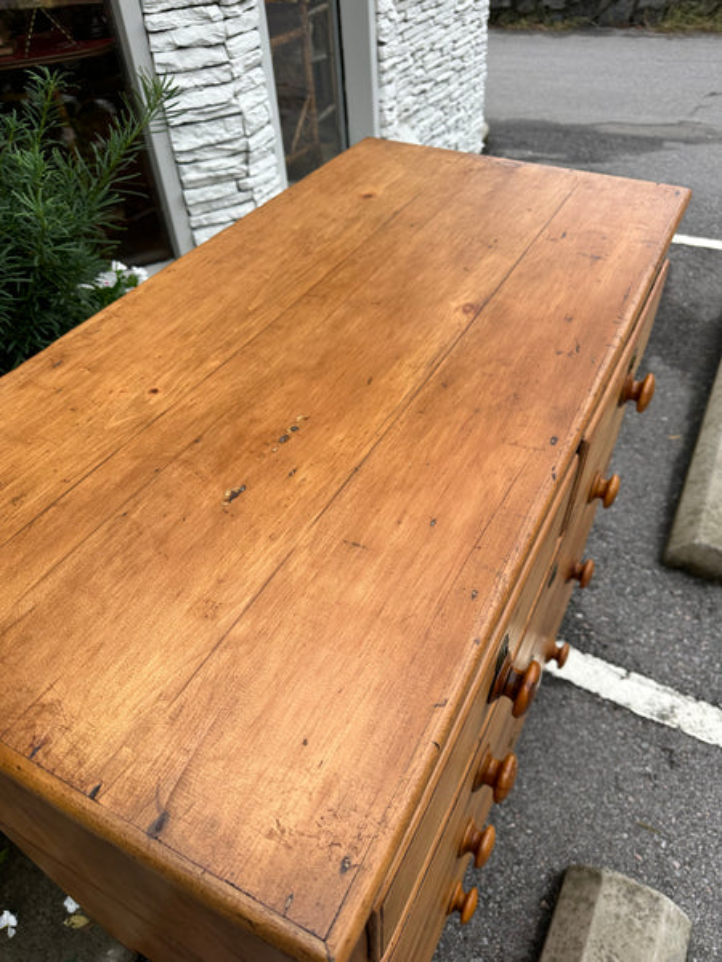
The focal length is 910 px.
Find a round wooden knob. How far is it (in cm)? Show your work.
Position in the image: (519, 687)
Endpoints: (512, 715), (530, 662)
Size in the image = √((530 − 512)² + (715 − 662)²) = 56 px
Actual size ≈ 4.4 cm
Depth = focal length × actual size ÷ size in the image = 910 × 4.4 ÷ 56 = 71.5 cm
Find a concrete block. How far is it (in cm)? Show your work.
Position in the image: (613, 921)
Endpoints: (554, 913), (689, 932)
Size in the image = √((689 − 554)² + (932 − 913)²) = 136 px
Actual size ≈ 15.2 cm
Depth = focal length × actual size ÷ size in the image = 910 × 15.2 ÷ 136 = 101.7 cm
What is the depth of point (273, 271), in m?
0.936
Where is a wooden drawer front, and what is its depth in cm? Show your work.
Position in the image: (474, 723)
Endpoints: (382, 949), (575, 459)
Size in the image = √((575 − 382)² + (949 − 459)²) = 527 px
Actual size ≈ 38.4 cm
Depth = focal length × actual size ÷ size in the image = 910 × 38.4 ÷ 527 = 66.3 cm
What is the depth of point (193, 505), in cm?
68.2
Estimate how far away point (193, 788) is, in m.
0.533
